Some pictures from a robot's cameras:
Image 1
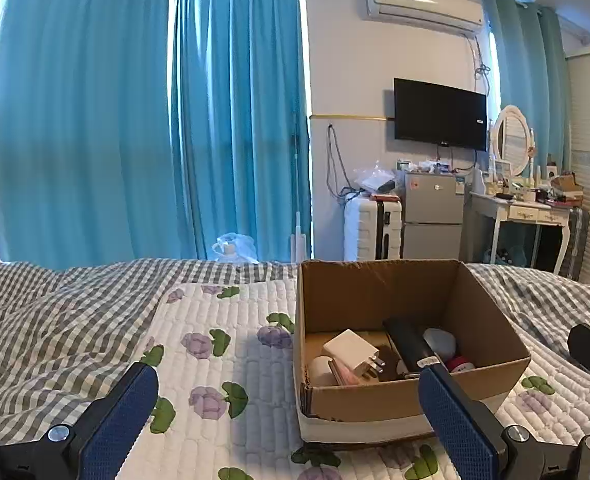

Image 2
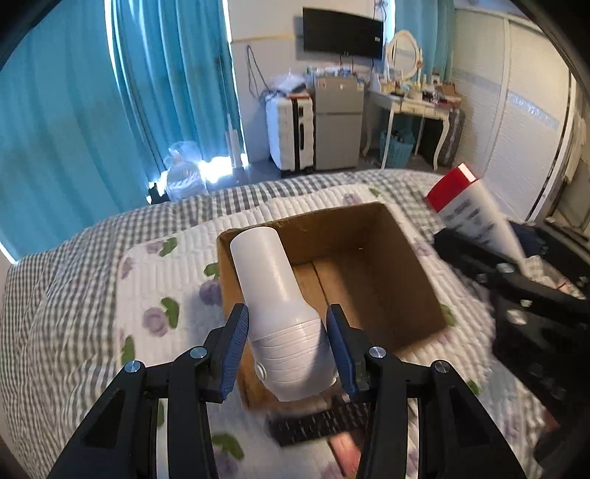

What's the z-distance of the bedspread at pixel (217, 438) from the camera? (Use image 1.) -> 9.6 inches.
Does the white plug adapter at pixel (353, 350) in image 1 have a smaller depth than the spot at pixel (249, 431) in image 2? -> No.
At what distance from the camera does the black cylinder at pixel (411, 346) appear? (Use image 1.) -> 12.7 inches.
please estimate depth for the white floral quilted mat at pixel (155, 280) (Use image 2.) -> 12.6 inches.
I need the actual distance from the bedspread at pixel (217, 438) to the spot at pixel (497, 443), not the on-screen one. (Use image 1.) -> 10.4 inches.
